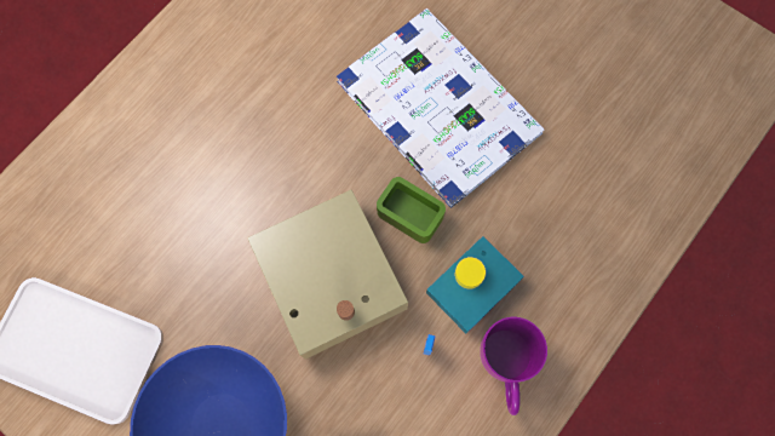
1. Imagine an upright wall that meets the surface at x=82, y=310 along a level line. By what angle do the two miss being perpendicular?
Approximately 1 degree.
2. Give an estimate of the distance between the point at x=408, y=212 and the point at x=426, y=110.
Approximately 14.3 centimeters.
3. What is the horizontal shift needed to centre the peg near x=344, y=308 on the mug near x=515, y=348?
Approximately 20.2 centimeters.
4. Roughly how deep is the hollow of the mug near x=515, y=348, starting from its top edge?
Approximately 6.9 centimeters.
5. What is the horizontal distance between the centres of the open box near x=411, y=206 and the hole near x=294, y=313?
Approximately 19.9 centimeters.
